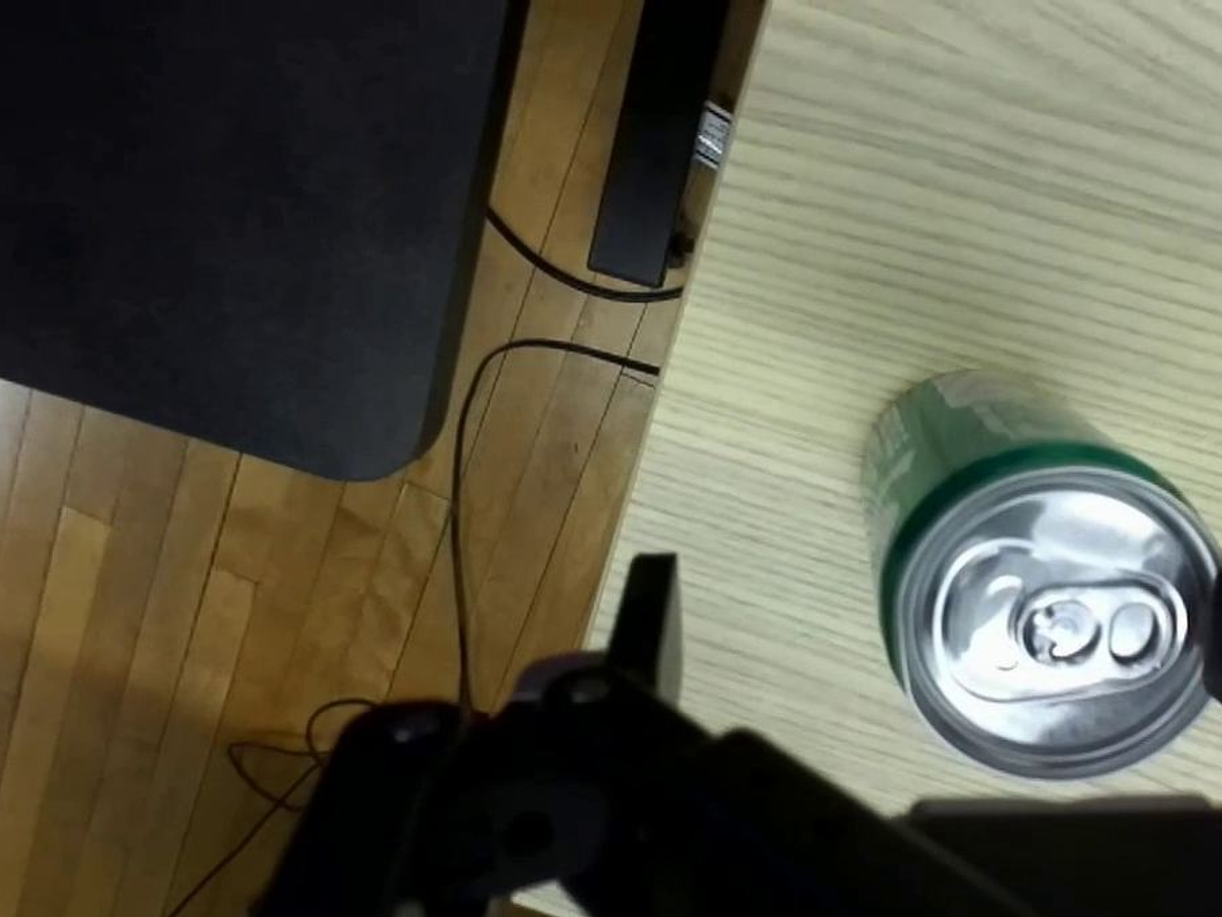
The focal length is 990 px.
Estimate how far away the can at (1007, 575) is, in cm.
15.8
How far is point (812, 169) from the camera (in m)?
0.244
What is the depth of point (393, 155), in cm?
23.3
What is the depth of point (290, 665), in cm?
113.5
